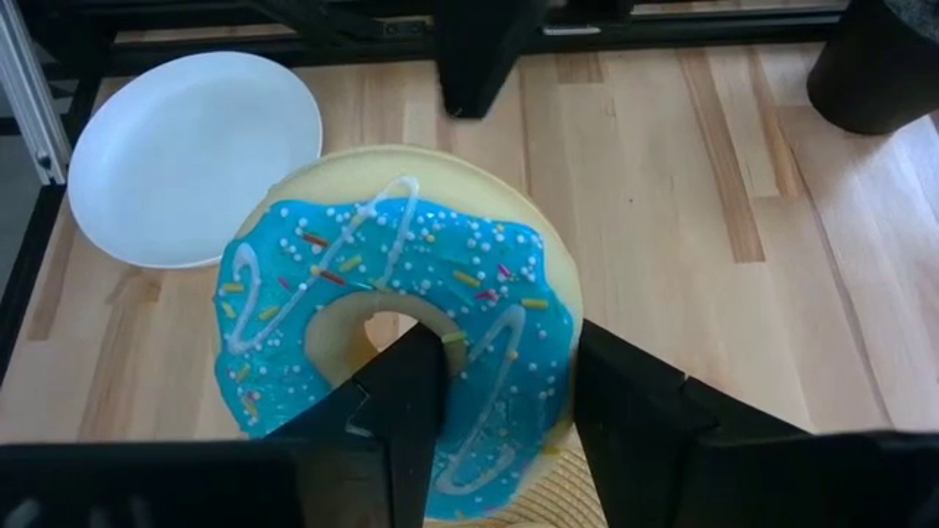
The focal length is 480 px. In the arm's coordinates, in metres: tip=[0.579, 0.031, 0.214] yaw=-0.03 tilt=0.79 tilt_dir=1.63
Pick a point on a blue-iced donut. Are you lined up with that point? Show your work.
Blue-iced donut: at (506, 352)
Where the gripper would land if lowered straight down: (514, 342)
Error right in the image ≈ -0.002 m
Error up in the image ≈ -0.007 m
Image right, in the arm's axes = (cos(yaw), sin(yaw)) = (cos(-0.03), sin(-0.03)) = (1.000, -0.030)
Image up, in the arm's axes = (-sin(yaw), cos(yaw)) = (0.030, 1.000)
Move = error right × image right + error up × image up = -0.002 × (1.000, -0.030) + (-0.007) × (0.030, 1.000) = (-0.002, -0.007) m
Goal = tip + move = (0.579, 0.031) + (-0.002, -0.007) = (0.577, 0.024) m
Length of the move = √((-0.002)² + (-0.007)²) = 0.007 m
Lined up (within 0.02 m)? 0.007 < 0.02, so yes
